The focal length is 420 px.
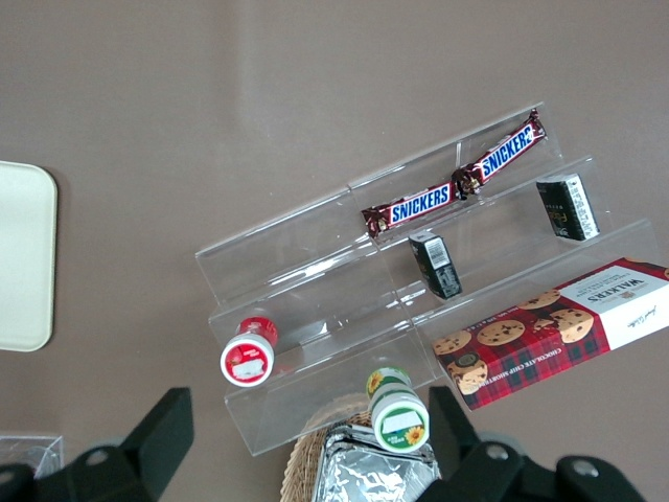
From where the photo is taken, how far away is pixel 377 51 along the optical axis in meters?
0.547

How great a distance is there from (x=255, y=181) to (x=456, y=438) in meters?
0.495

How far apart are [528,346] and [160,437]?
1.080 ft

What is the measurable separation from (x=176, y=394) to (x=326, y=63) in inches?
19.89

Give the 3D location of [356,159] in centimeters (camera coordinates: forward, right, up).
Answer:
(56.6, 2.2, 12.1)

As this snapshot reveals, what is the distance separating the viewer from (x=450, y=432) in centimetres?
11.3

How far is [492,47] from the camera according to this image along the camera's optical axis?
55.6 cm

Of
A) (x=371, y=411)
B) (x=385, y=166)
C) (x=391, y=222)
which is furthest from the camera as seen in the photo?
(x=385, y=166)

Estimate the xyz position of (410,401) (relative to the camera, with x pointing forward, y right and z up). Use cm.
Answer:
(34.0, 5.7, -12.5)

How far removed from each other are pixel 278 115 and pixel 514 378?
41.8cm

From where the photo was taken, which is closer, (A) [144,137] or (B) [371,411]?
(B) [371,411]

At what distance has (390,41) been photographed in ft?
1.792

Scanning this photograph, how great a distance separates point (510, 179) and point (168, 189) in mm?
464

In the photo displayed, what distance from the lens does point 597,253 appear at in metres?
0.506

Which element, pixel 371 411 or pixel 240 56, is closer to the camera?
pixel 371 411

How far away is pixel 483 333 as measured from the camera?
41.7 centimetres

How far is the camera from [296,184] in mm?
564

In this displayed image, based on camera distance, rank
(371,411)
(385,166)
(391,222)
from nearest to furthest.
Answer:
(371,411) < (391,222) < (385,166)

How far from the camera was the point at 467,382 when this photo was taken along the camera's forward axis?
369 millimetres

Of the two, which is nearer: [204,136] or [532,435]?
[204,136]

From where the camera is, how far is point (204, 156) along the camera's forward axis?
0.553 metres

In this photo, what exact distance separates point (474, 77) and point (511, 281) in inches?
11.33

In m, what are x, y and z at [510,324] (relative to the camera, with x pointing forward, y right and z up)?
(0.406, 0.166, -0.075)
